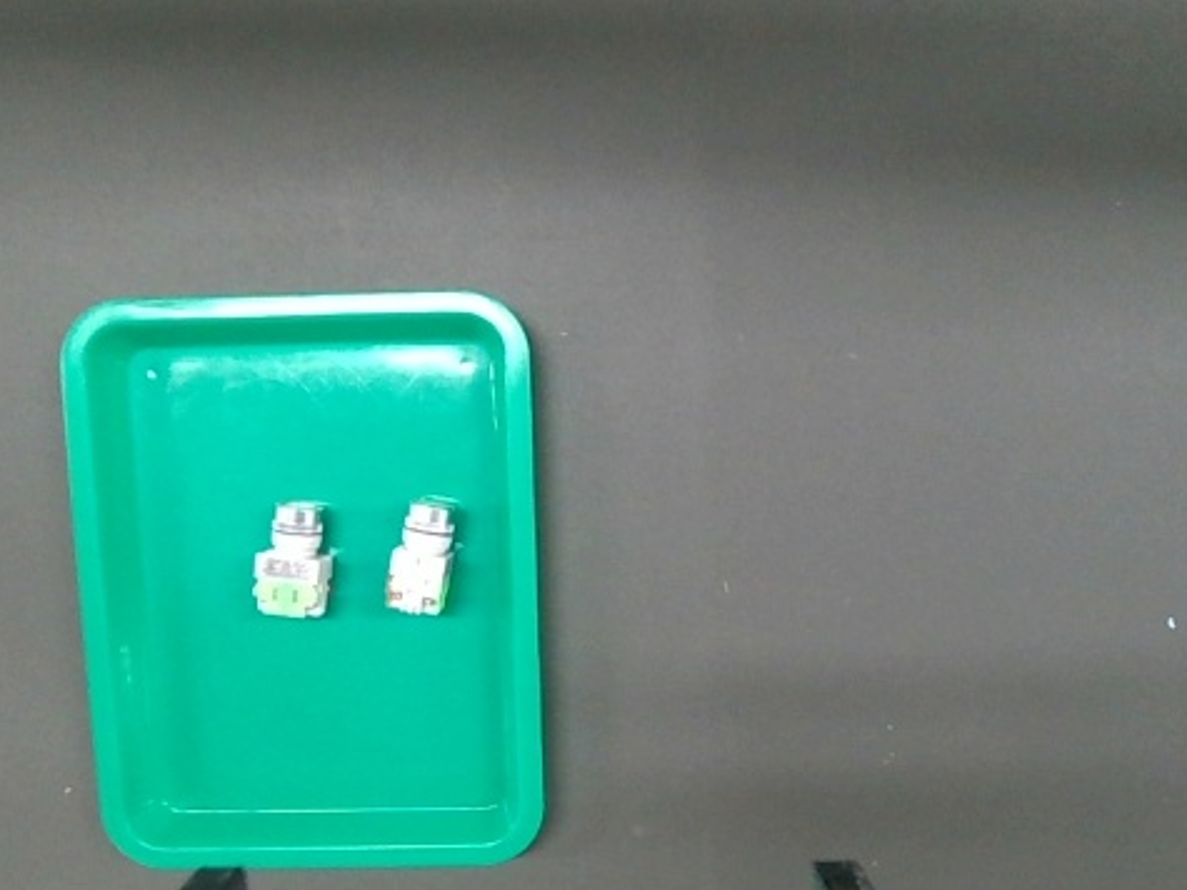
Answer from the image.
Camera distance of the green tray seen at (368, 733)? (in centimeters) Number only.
59.3
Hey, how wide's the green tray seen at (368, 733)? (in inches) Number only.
10.4
